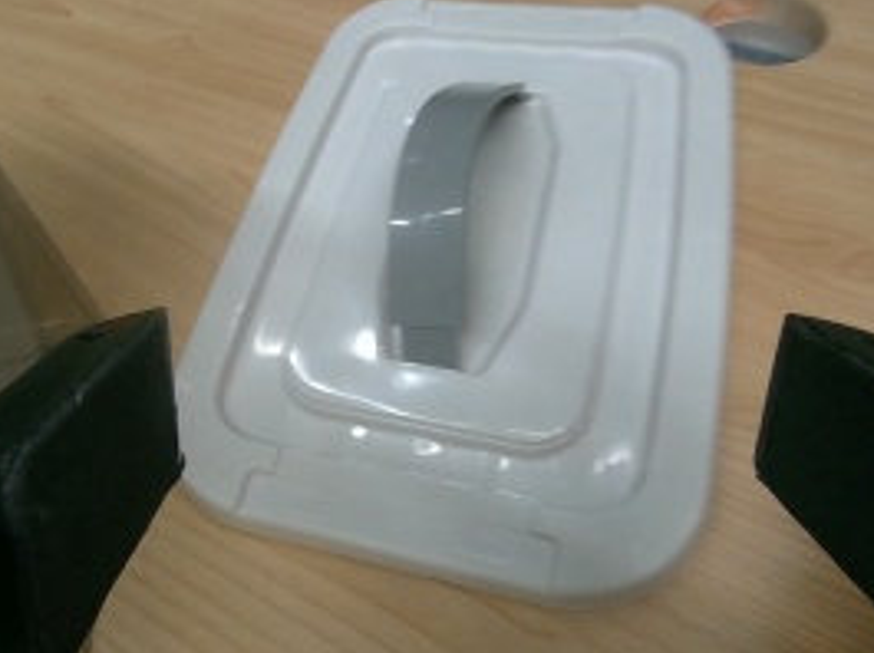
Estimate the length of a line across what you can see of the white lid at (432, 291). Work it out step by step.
Actual size ≈ 16.9 cm
Edges: (220, 275), (723, 314)
Size in pixels = √((723 − 220)² + (314 − 275)²) = 505 px
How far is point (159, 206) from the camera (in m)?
0.292
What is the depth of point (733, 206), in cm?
25.4
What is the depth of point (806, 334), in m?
0.088
